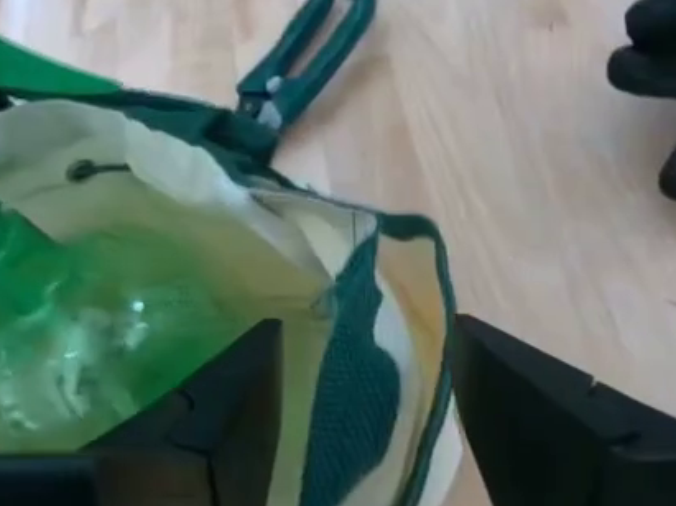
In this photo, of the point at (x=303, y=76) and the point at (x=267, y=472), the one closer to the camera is the point at (x=267, y=472).
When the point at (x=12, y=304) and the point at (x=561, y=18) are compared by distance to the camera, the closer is the point at (x=12, y=304).
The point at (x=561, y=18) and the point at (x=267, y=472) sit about 11.0 inches from each other.
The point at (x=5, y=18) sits 17.5 inches from the camera.
